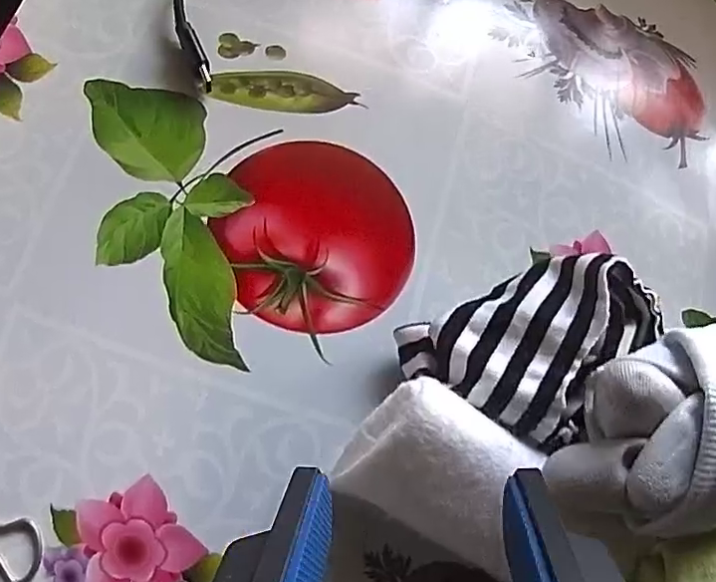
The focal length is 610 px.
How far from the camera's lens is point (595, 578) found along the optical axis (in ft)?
0.261

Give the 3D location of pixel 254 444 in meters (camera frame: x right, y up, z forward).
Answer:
(-0.032, -0.046, 0.179)

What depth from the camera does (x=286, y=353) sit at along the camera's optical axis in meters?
0.189

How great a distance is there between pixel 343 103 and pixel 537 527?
169mm

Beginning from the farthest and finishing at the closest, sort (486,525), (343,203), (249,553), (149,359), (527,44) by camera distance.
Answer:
(527,44), (343,203), (149,359), (486,525), (249,553)

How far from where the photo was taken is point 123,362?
0.177 meters

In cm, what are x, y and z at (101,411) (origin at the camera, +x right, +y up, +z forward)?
(-7.8, -3.5, 17.1)

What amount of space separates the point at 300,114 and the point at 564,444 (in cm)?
14.2

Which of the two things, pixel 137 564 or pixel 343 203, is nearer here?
pixel 137 564

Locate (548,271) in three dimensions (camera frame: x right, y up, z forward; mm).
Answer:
(58, 6, 180)

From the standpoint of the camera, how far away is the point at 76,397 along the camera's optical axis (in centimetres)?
17.0

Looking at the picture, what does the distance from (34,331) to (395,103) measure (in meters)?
0.150

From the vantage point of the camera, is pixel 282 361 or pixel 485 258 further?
pixel 485 258

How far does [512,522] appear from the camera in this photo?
10.6 centimetres

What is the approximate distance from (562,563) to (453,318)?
97 millimetres

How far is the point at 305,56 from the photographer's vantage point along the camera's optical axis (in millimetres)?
220

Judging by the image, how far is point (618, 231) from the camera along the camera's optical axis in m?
0.232

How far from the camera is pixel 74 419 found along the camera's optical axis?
0.169m

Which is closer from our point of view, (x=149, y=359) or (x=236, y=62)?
(x=149, y=359)

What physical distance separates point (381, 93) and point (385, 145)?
0.92 inches

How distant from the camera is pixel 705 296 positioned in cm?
23.5

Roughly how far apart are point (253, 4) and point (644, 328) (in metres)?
0.185

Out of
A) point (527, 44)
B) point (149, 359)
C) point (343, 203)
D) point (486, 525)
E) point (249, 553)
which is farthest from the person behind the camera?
point (527, 44)
